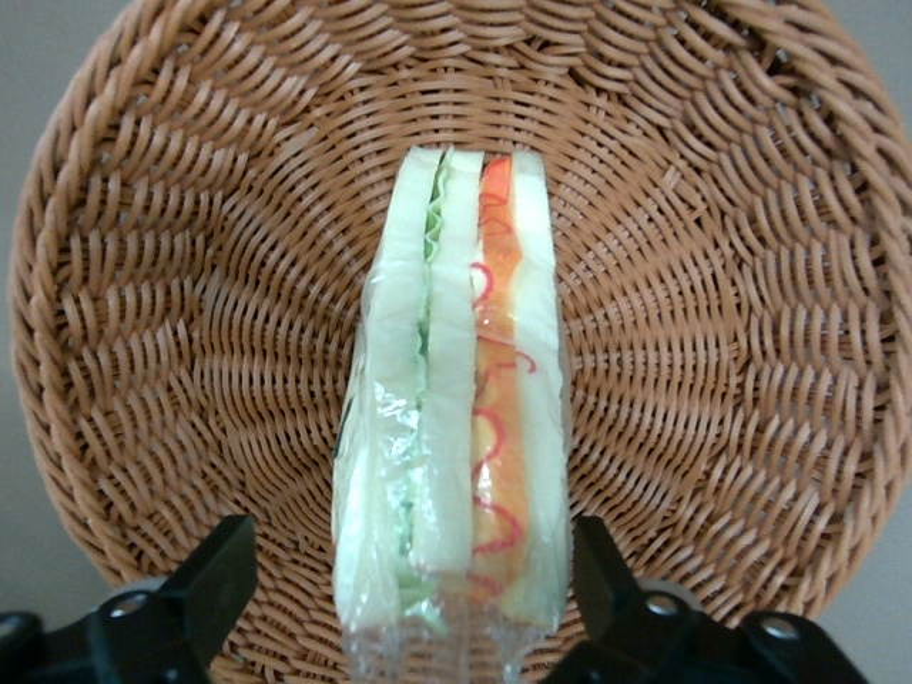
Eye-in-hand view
**Tell me whether the jaws would still fall short of the basket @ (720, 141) once pushed 0.069 m along their axis.**
no

**Give me the side offset to the basket, measured from the fingertips. (in m)**
0.101 right

**Gripper-frame vertical error to the basket (m)?**
0.117 up

